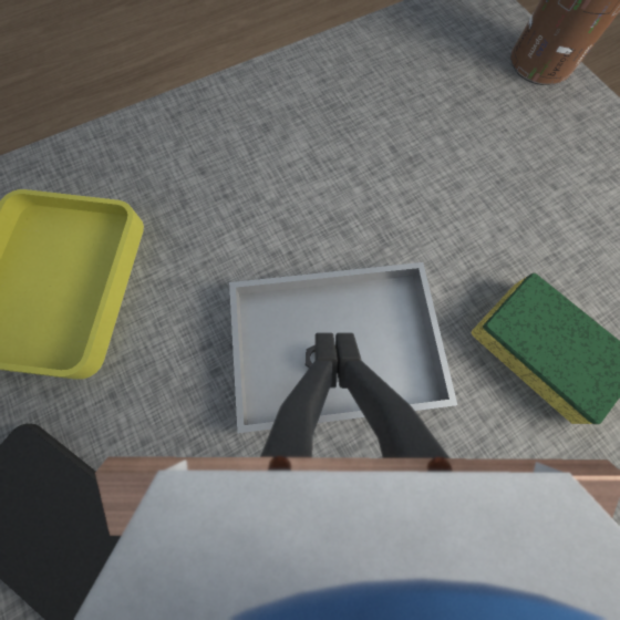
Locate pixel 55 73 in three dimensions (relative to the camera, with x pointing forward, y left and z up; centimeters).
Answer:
(133.3, 97.7, 90.9)

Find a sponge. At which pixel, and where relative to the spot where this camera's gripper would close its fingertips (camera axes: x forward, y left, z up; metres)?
(555,350), offset (0.092, -0.167, -0.013)

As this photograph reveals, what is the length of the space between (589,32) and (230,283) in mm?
392

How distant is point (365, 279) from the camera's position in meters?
0.289

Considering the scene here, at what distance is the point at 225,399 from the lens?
0.264 metres

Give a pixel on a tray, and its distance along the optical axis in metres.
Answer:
(336, 305), 0.285 metres

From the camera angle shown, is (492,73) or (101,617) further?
(492,73)

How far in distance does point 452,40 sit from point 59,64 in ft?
5.327

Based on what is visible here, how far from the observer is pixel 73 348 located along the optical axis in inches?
10.64

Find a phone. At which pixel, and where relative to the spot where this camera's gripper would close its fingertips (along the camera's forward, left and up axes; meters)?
[50,524], offset (0.068, 0.183, -0.125)

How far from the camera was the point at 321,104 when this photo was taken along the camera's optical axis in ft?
1.159

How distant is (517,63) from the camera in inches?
14.26

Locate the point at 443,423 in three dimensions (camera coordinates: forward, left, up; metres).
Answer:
(0.261, -0.100, -0.085)

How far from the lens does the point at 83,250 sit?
296 millimetres

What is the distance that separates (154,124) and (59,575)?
37.2 centimetres

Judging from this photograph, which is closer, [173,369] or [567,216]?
[173,369]

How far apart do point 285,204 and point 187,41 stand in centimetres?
153.5

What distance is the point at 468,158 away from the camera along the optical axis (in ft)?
1.101

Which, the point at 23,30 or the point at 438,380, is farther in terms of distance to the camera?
the point at 23,30

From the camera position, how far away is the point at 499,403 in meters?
0.266
